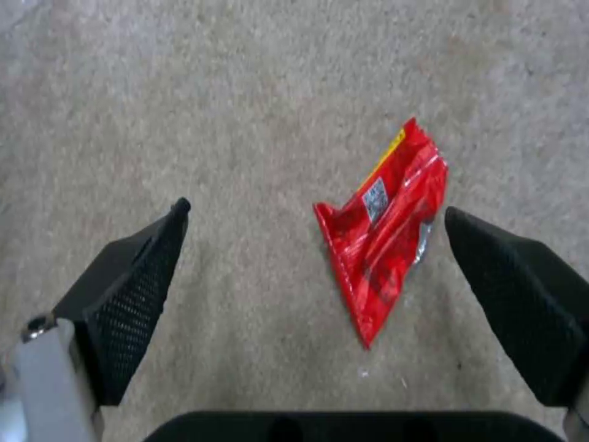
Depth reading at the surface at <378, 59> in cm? 17.7 cm
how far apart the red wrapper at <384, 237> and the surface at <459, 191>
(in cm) 4.7 cm
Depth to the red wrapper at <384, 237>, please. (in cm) 15.1 cm
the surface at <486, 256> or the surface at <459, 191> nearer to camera the surface at <486, 256>
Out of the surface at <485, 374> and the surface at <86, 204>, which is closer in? the surface at <485, 374>
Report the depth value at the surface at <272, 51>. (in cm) 18.3 cm
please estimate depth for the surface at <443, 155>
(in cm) 16.3 cm
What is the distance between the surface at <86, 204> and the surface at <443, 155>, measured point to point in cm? 20.5 cm
